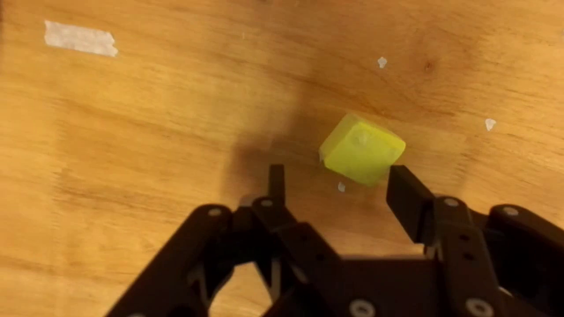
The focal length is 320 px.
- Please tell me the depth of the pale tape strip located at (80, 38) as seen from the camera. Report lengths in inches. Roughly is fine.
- 7 inches
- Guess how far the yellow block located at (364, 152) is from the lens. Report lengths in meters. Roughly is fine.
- 0.17 meters
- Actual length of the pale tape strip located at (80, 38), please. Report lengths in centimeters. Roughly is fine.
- 4 centimeters
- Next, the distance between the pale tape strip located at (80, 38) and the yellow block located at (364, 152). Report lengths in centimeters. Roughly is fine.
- 17 centimeters
